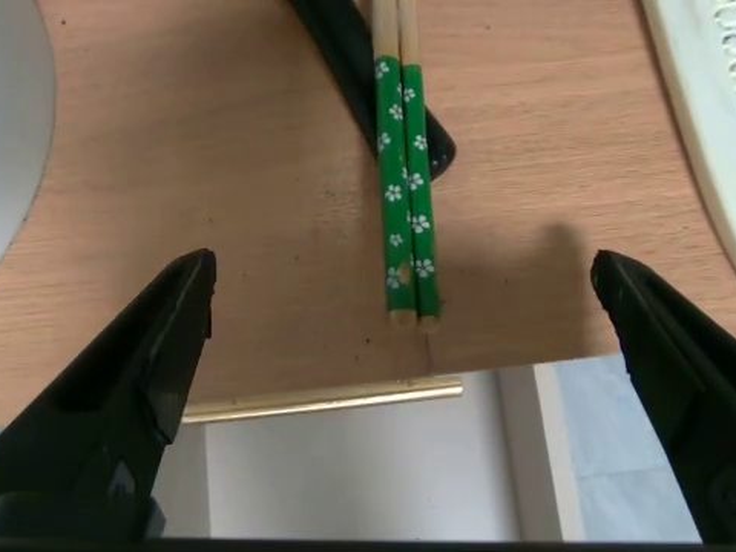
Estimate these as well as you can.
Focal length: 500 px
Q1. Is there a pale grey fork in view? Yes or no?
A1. No.

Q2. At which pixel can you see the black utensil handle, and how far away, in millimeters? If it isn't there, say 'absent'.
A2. (359,62), 154 millimeters

